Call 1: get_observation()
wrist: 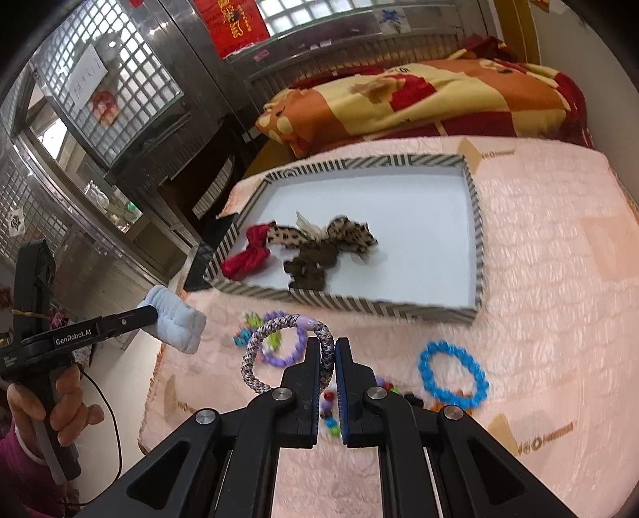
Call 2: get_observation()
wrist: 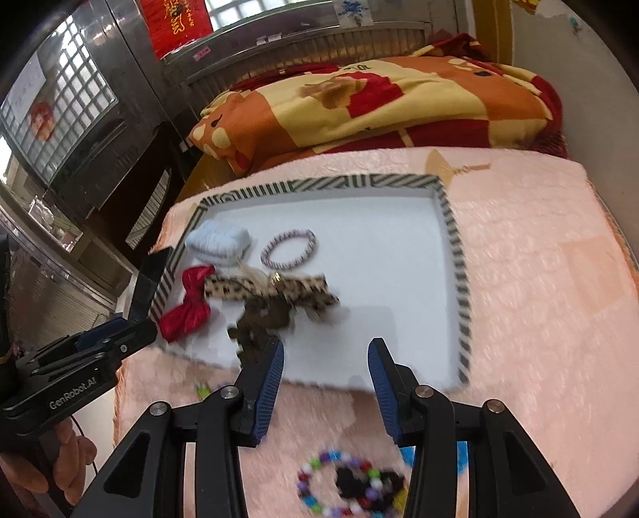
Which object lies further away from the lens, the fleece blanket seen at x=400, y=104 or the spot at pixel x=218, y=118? For the fleece blanket seen at x=400, y=104 versus the spot at pixel x=218, y=118, the deeper object is the spot at pixel x=218, y=118.
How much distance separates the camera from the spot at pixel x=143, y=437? The depth of the spot at pixel x=143, y=437 is 5.0 cm.
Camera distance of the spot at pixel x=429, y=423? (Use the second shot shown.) As far as I can tell, the spot at pixel x=429, y=423 is 6.0 cm from the camera.
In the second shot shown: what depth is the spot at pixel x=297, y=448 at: The spot at pixel x=297, y=448 sits 17.5 cm from the camera.
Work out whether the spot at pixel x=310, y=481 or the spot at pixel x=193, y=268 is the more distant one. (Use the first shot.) From the camera's viewpoint, the farther of the spot at pixel x=310, y=481 and the spot at pixel x=193, y=268 is the spot at pixel x=193, y=268.
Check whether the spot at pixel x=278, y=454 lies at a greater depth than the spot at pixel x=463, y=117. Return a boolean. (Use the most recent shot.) False
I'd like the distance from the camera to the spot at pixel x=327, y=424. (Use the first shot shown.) From the lens, the spot at pixel x=327, y=424 is about 19.0 cm away.
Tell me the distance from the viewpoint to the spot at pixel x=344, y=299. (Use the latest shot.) The camera sees the spot at pixel x=344, y=299 at a depth of 23.1 cm.
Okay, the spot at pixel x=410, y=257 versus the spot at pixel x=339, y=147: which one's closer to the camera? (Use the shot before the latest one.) Comparing the spot at pixel x=410, y=257 and the spot at pixel x=339, y=147, the smaller distance from the camera belongs to the spot at pixel x=410, y=257.
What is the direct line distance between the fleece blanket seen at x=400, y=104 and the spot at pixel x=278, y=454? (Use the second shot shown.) The 3D distance between the fleece blanket seen at x=400, y=104 and the spot at pixel x=278, y=454 comes to 42.2 cm.
